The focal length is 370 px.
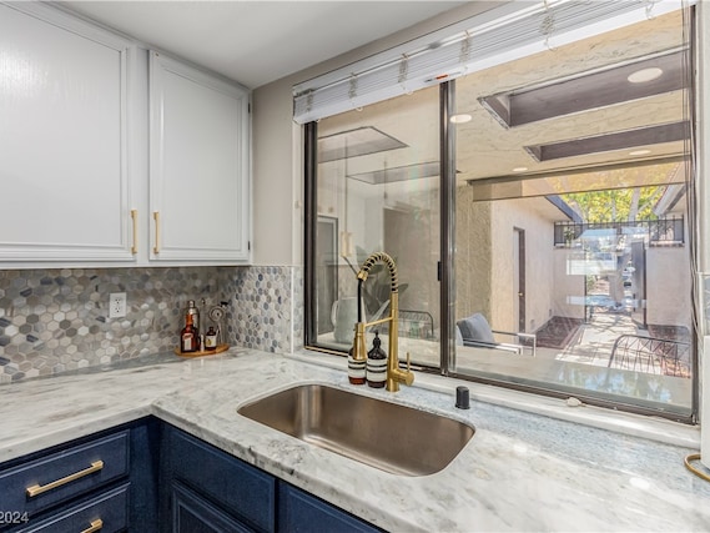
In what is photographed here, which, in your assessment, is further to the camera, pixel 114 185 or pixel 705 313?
pixel 114 185

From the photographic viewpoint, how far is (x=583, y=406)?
1.15 metres

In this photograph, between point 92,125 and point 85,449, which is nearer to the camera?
point 85,449

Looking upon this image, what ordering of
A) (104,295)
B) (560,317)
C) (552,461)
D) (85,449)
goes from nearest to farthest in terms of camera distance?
(552,461) → (85,449) → (560,317) → (104,295)

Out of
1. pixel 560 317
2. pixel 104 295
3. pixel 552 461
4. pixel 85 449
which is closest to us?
pixel 552 461

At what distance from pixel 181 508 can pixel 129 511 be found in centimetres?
18

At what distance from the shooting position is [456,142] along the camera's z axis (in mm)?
1463

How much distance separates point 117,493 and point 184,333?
0.82m

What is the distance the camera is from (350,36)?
1.52 meters

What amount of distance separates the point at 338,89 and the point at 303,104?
0.22m

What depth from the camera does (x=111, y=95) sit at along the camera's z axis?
1.43 metres

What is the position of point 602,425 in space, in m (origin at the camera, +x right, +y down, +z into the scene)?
(0.72, 0.46, 1.05)

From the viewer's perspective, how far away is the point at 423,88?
1.47 m

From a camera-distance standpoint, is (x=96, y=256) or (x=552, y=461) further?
(x=96, y=256)

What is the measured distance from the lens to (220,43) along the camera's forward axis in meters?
1.56

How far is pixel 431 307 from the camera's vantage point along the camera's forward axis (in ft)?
5.03

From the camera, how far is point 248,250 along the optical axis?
198cm

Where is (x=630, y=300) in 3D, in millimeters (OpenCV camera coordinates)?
(900, 110, 1184)

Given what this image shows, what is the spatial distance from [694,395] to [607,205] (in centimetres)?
61

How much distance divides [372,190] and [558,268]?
87 centimetres

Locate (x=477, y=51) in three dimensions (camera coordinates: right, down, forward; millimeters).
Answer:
(423, -743, 1260)

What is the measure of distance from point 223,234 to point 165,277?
1.38 feet

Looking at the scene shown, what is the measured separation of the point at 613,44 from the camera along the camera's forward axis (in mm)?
1191
